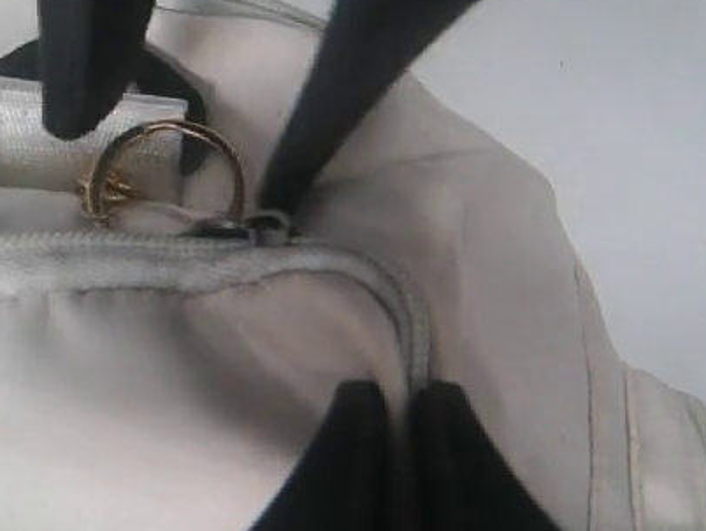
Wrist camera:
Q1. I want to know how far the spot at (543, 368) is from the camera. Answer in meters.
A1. Around 0.162 m

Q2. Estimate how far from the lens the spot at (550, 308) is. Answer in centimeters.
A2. Around 17.0 cm

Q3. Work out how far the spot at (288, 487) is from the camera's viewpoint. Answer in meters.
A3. Around 0.090 m

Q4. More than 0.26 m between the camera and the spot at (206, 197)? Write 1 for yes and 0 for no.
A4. 0

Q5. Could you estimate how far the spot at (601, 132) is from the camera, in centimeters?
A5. Around 41.8 cm

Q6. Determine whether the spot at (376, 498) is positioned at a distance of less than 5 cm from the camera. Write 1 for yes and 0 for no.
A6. 0

